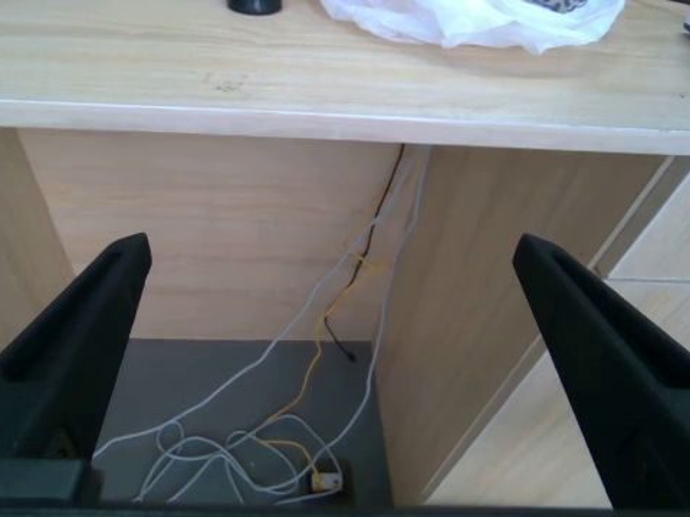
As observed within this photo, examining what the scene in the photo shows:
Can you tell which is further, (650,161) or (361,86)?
(650,161)

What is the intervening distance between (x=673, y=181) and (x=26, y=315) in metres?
0.923

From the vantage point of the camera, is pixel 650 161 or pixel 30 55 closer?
pixel 30 55

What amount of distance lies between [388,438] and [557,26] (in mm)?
919

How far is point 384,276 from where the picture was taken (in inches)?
42.66

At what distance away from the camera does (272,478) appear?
1013 millimetres

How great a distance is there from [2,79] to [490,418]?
633 mm

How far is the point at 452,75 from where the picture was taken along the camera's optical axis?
357 millimetres

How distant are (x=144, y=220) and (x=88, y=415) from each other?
2.952ft

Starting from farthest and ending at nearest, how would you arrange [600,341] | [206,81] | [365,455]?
[365,455], [206,81], [600,341]

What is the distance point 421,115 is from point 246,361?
38.18 inches

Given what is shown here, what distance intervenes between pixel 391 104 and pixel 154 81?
15.9 centimetres

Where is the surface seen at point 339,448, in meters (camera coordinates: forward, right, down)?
(1.081, -0.015, 0.442)

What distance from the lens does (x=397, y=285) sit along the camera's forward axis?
3.396 ft

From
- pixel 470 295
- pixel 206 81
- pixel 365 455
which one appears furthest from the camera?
pixel 365 455

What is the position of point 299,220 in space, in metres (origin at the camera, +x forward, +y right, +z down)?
(0.951, -0.095, -0.074)

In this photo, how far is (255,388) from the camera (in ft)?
3.701

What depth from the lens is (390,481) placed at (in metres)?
1.054

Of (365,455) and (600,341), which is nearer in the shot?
(600,341)

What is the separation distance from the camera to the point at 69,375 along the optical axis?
0.080m

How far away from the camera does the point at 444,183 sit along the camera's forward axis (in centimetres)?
78.9

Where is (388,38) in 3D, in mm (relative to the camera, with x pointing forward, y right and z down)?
(388, 34, -177)

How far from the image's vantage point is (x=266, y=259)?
102.3 cm
